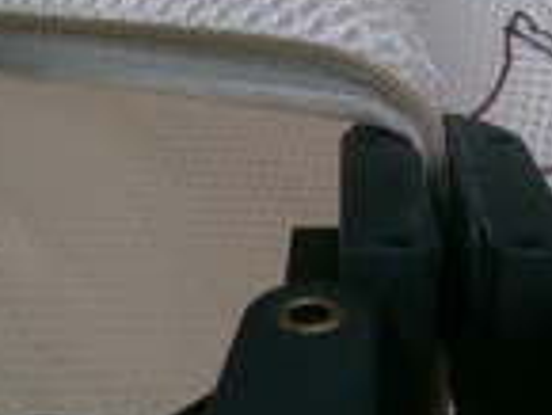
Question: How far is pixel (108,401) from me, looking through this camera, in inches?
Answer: 8.6 inches.

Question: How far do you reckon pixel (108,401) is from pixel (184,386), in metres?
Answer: 0.019 metres.

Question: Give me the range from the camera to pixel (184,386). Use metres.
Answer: 0.220 metres.

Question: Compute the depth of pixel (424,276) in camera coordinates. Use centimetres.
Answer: 8.1 centimetres.

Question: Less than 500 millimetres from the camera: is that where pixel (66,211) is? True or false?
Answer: True.

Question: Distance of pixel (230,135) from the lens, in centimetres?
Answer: 24.6 centimetres.

